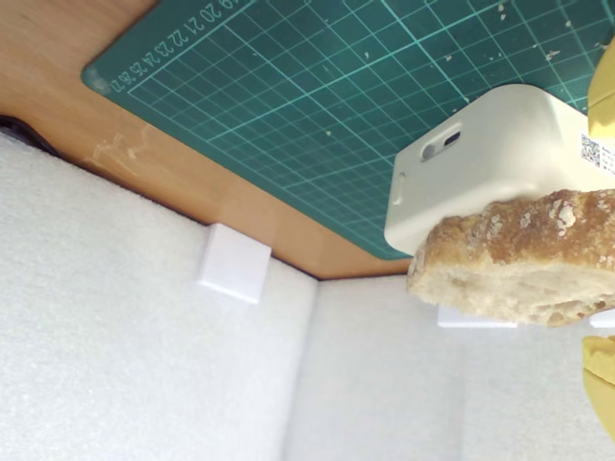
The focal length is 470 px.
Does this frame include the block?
yes
